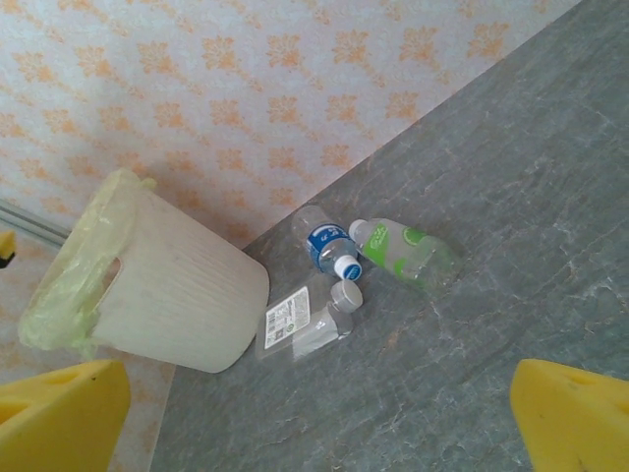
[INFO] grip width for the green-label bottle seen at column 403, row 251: 54 mm
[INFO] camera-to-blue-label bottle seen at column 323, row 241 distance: 524 mm
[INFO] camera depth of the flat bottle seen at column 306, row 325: 481 mm
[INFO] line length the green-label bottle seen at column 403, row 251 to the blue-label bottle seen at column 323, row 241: 140 mm
